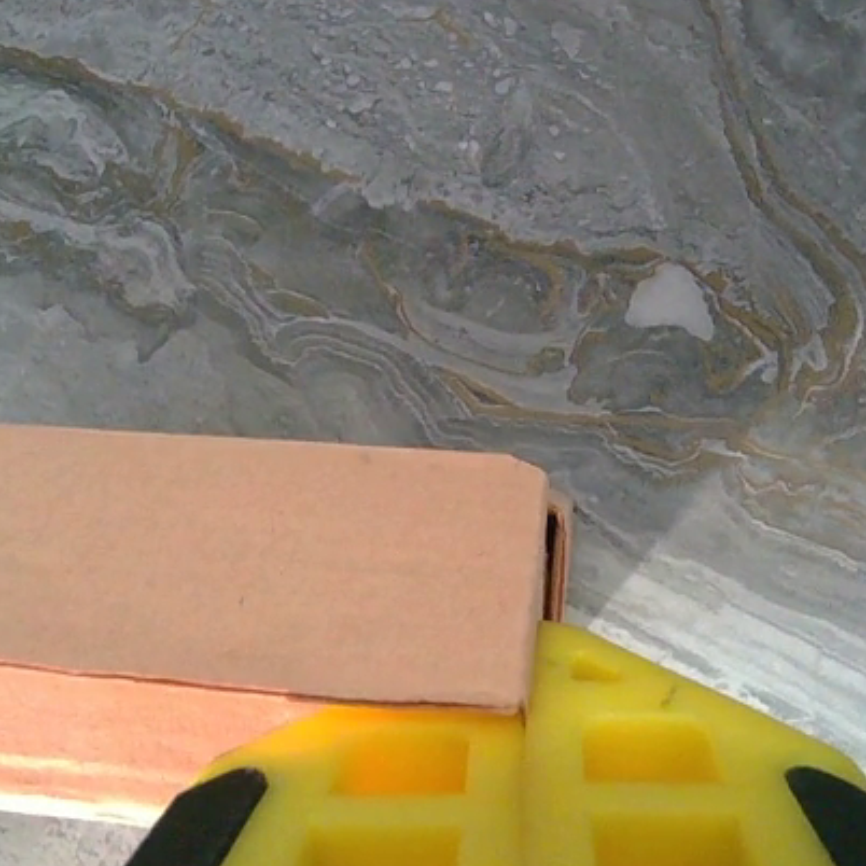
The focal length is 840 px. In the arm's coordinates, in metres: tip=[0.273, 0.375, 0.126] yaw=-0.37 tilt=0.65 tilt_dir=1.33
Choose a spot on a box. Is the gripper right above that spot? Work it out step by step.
Box: pixel (70, 612)
Spot straight below the gripper: (571, 601)
Gap right in the image ≈ -0.041 m
Gap up in the image ≈ 0.009 m
Image right, in the arm's axes = (cos(yaw), sin(yaw)) = (cos(-0.37), sin(-0.37)) = (0.932, -0.362)
Image up, in the arm's axes = (-sin(yaw), cos(yaw)) = (0.362, 0.932)
Move = gap right × image right + gap up × image up = -0.041 × (0.932, -0.362) + 0.009 × (0.362, 0.932) = (-0.035, 0.023) m
New position = tip + move = (0.273, 0.375) + (-0.035, 0.023) = (0.238, 0.398) m
Length of the move = √((-0.035)² + 0.023²) = 0.042 m
Lined up (within 0.02 m)? 0.042 ≥ 0.02, so no
